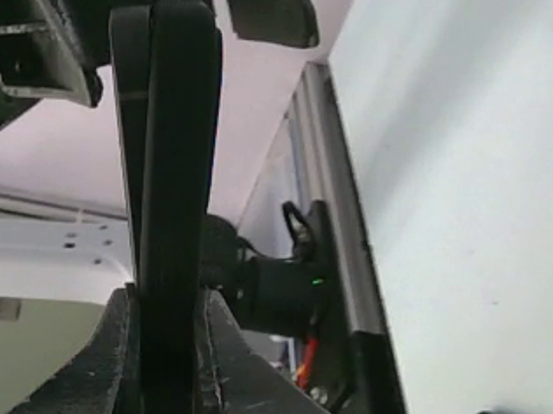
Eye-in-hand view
**How far off is point 188,234 from whoever took this picture (mm)? Answer in a sentence.**
From the viewpoint of this photo, point 188,234 is 111 mm away.

**From the camera's point of view, which is nearer: point 249,207 or point 331,386? Answer in a sentence.**
In the depth comparison of point 249,207 and point 331,386, the closer one is point 331,386.

**Depth-wise, which is further back, point 328,205 or point 457,269? Answer in a sentence.**
Of point 328,205 and point 457,269, the camera is farther from point 328,205.

**Please give distance of point 245,23 from point 140,207. Report lengths in mm. Answer in a sentence.**
Taking depth into account, point 245,23 and point 140,207 are 171 mm apart.

**Q: distance between point 249,207 and point 188,234 (mm)? Answer in a sentence.**
The distance of point 249,207 from point 188,234 is about 817 mm.

